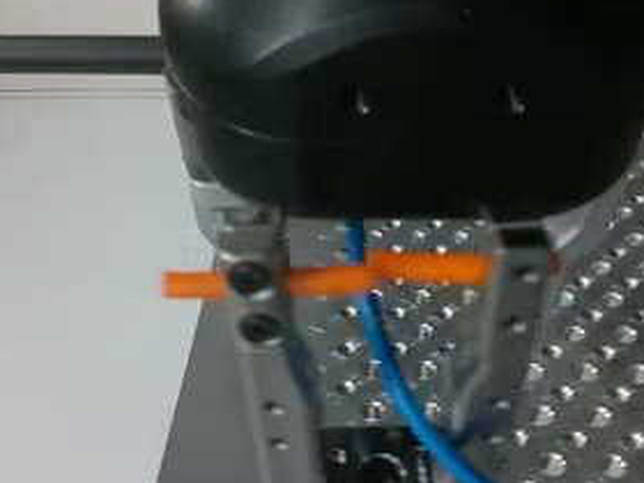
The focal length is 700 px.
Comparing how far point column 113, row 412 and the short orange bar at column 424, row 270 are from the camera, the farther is point column 113, row 412.
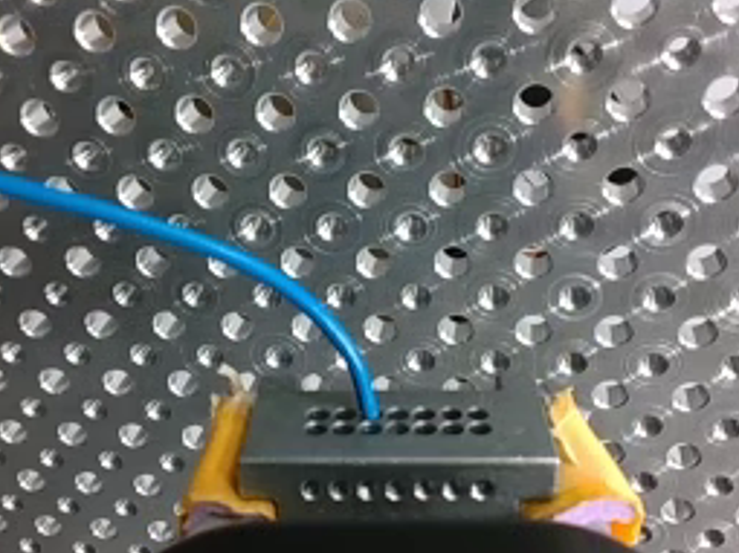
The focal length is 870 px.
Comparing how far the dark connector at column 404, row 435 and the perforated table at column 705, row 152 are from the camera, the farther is the perforated table.
